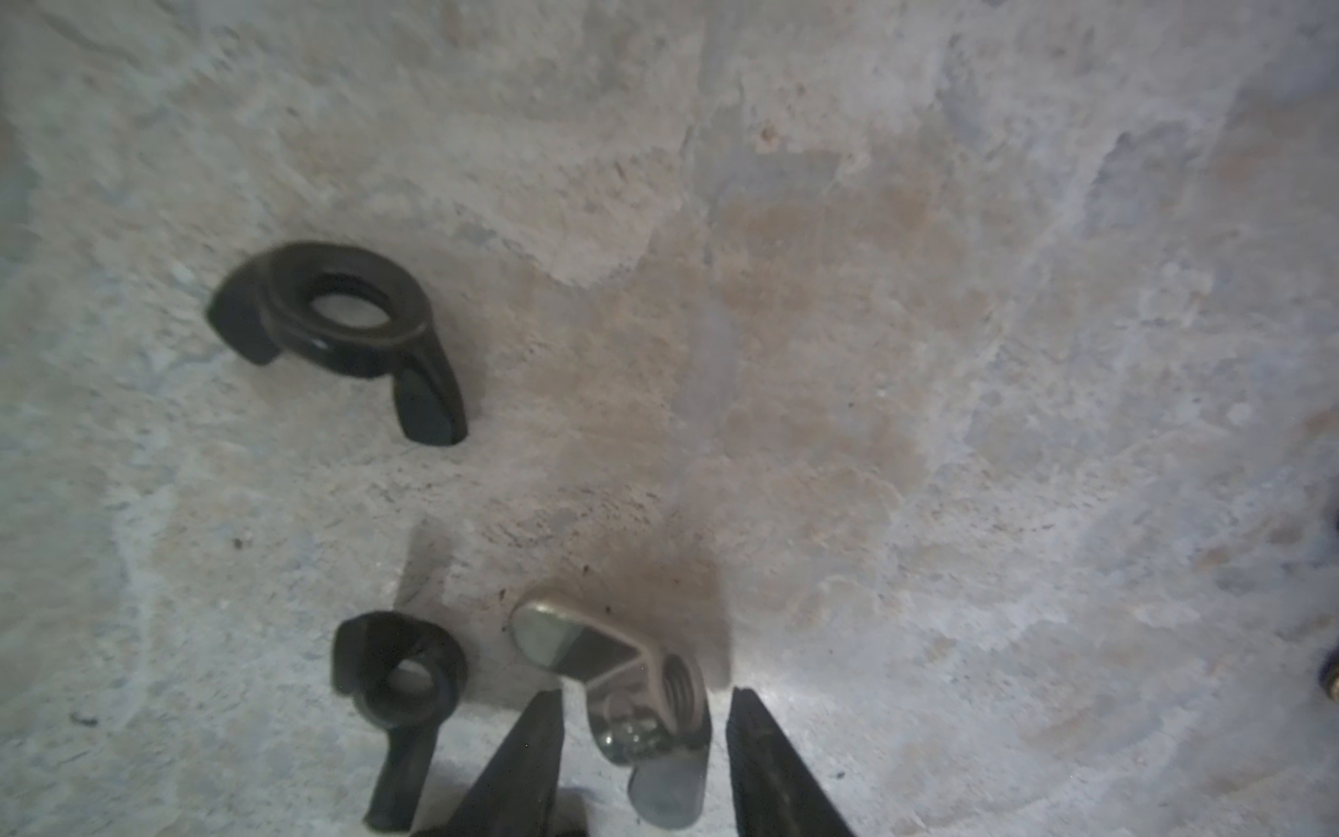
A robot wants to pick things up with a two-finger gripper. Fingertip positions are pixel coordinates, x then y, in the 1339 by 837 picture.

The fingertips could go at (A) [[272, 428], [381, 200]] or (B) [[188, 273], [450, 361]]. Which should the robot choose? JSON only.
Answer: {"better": "A", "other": "slips"}

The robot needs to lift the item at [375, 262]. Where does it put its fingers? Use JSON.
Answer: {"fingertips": [[312, 455], [410, 196]]}

